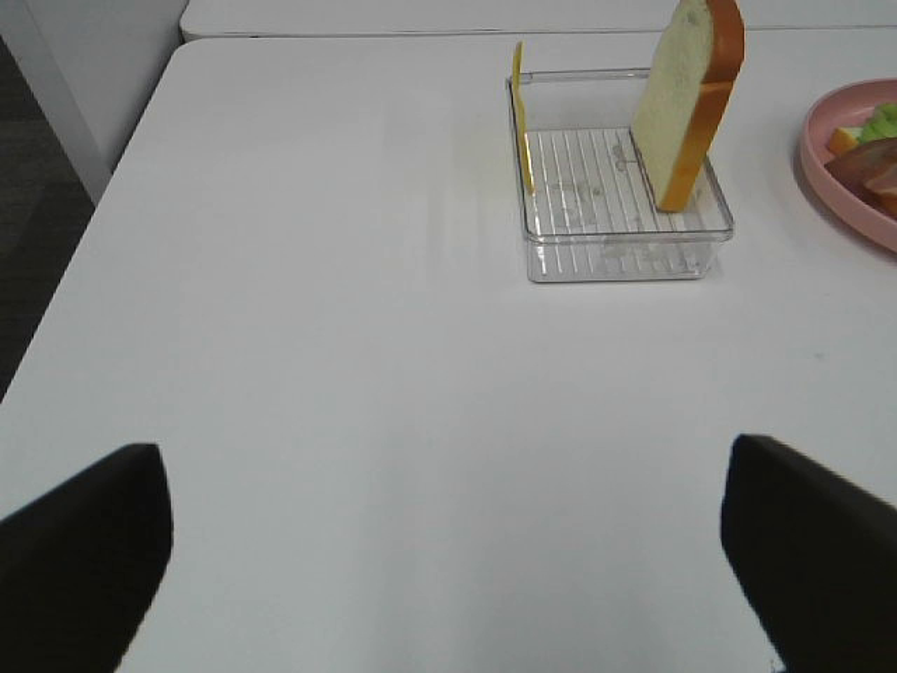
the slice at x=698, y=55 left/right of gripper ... right
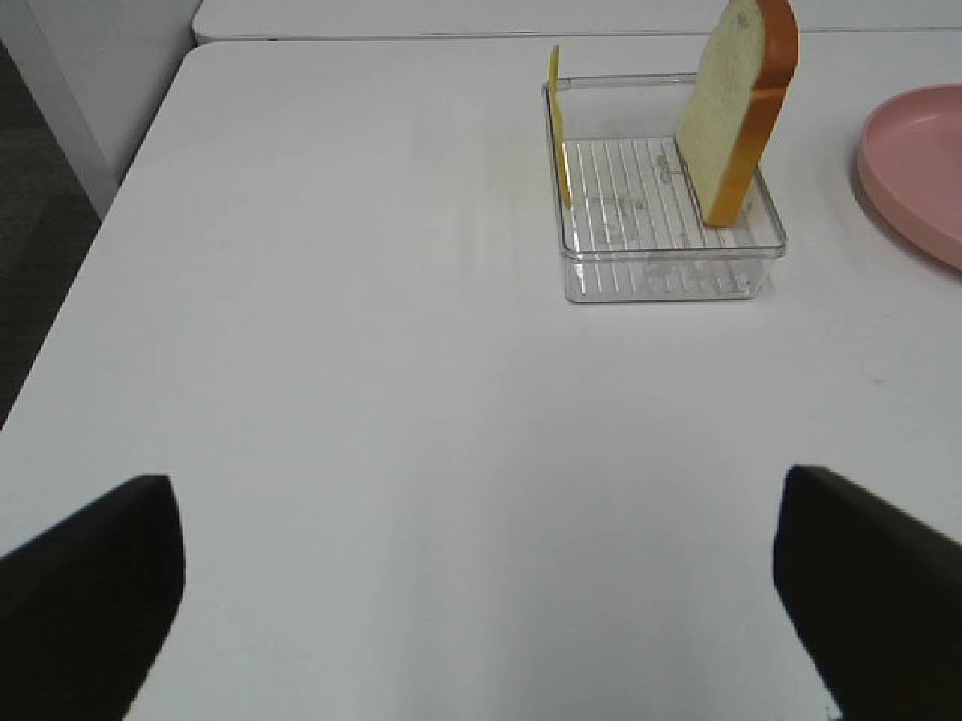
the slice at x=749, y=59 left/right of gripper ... right
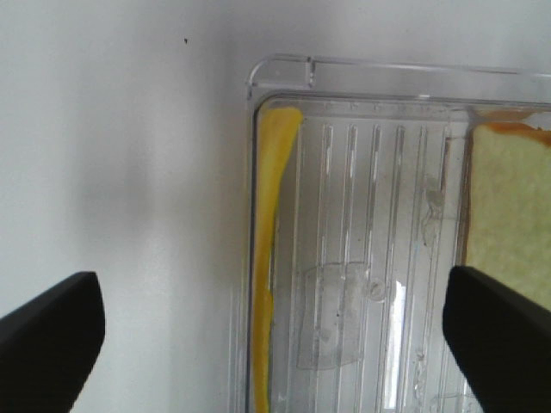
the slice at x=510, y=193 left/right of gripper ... right
